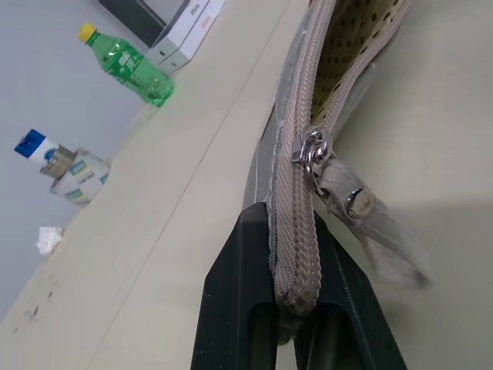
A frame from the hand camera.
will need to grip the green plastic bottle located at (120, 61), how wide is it 55 millimeters
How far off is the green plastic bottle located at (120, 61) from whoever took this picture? 467 millimeters
